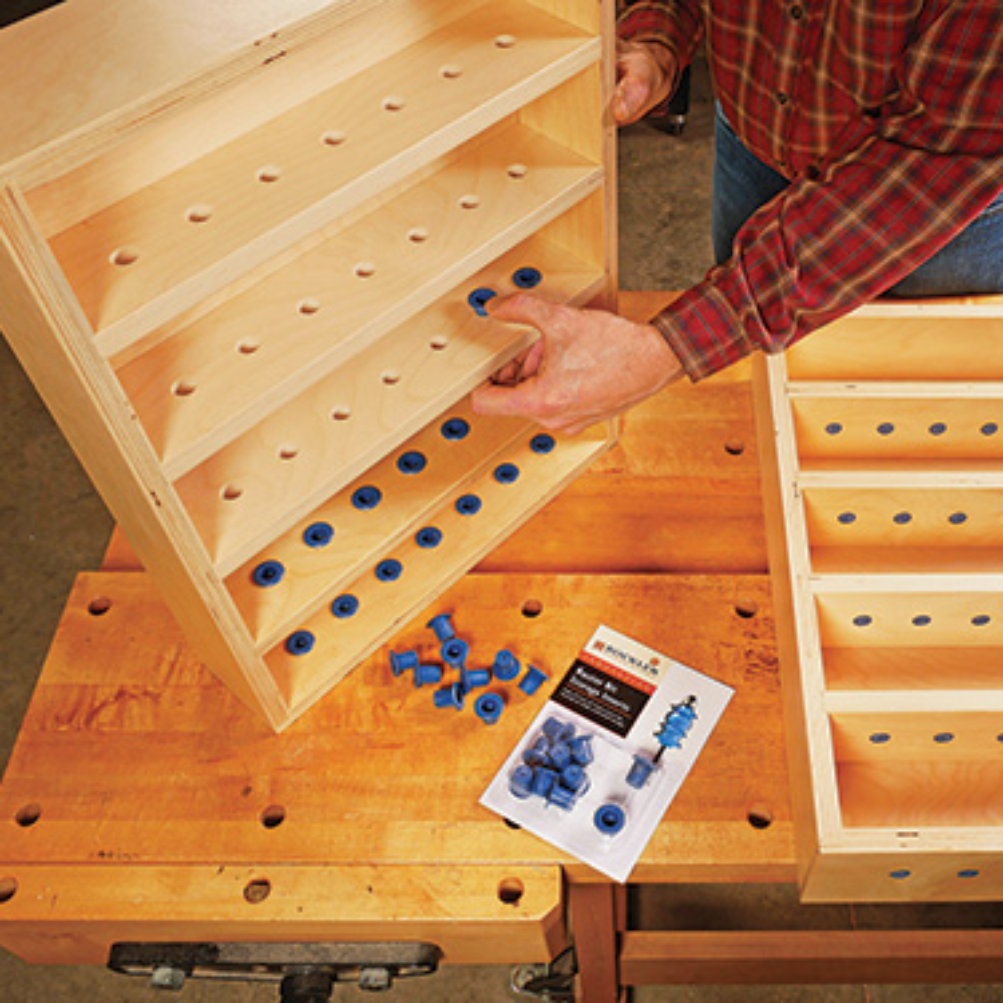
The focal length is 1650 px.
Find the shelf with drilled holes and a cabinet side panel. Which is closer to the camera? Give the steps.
Shelf with drilled holes: pixel (346, 290), depth ≈ 122.6 cm
Cabinet side panel: pixel (790, 624), depth ≈ 136.7 cm
Comparison: 122.6 < 136.7
Answer: shelf with drilled holes
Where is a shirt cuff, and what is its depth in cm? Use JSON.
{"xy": [707, 327], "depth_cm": 133.3}
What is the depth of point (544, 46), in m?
1.225
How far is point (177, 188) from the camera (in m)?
1.134
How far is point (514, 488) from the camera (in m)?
1.480
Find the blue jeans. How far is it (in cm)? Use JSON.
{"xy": [929, 279], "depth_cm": 159.8}
